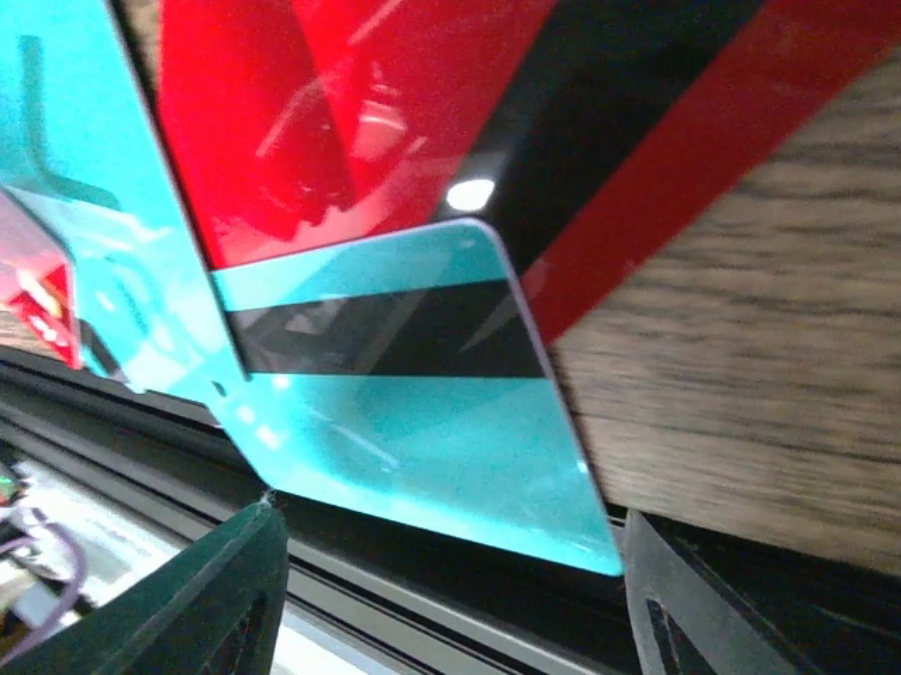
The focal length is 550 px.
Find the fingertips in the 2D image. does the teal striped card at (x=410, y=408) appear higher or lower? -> higher
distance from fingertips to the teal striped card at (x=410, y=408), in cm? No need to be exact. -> roughly 3 centimeters
